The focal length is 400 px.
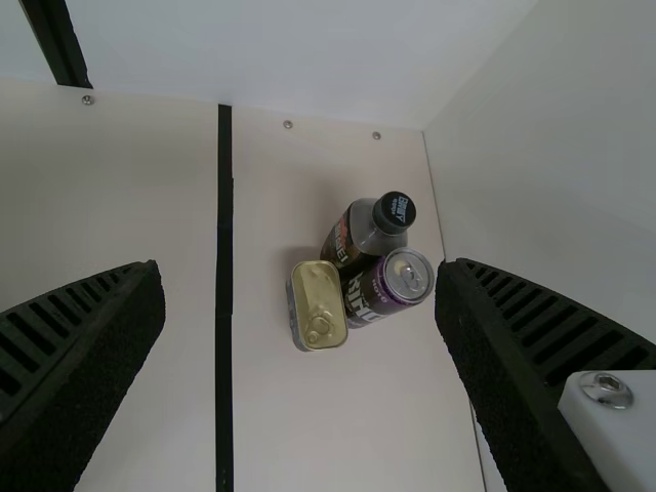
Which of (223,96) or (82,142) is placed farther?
(223,96)

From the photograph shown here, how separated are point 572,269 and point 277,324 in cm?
32.0

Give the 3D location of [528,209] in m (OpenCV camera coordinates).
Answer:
(0.222, -0.040, 0.446)

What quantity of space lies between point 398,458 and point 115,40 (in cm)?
57.5

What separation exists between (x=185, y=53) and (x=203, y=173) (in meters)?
0.14

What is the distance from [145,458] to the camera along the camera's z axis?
1.287 ft

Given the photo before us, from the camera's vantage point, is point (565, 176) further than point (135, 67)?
No

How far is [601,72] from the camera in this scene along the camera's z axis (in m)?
0.37

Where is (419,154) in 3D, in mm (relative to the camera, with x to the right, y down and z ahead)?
(144, -144, 638)

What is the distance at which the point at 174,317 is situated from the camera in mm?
446

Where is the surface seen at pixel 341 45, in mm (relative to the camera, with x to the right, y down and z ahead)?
(16, -239, 479)

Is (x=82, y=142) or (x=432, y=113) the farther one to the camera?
(x=432, y=113)

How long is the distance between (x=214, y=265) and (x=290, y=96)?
25.6 centimetres

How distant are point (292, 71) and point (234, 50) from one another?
77mm

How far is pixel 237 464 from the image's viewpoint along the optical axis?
41.5 cm

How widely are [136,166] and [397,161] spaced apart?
0.36m

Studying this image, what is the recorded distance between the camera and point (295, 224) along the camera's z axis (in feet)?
1.74

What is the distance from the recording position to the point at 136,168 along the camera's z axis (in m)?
0.49

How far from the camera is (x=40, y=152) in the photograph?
0.46 m

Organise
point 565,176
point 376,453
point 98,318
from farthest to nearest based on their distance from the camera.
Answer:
point 376,453 → point 565,176 → point 98,318

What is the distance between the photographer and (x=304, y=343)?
43.5 cm

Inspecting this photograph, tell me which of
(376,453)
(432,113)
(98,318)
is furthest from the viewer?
(432,113)

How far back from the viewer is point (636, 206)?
13.23 inches
